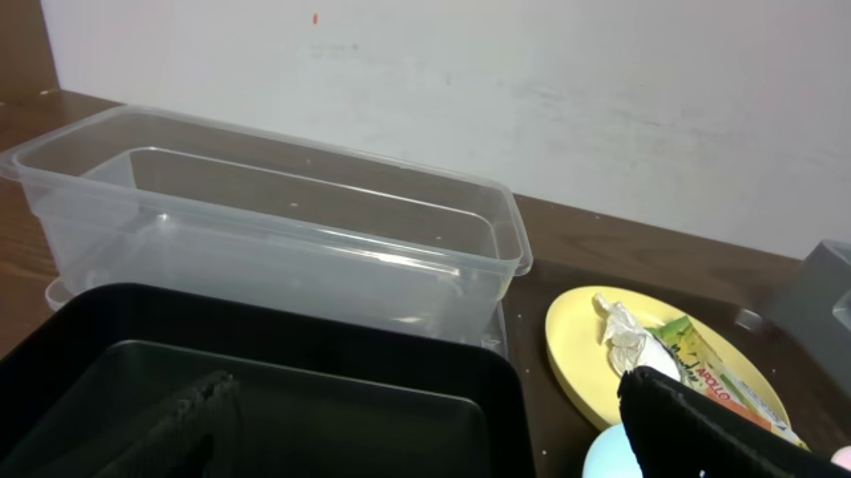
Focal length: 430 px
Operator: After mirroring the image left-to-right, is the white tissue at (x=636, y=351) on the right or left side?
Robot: left
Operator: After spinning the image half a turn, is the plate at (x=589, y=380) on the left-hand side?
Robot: yes
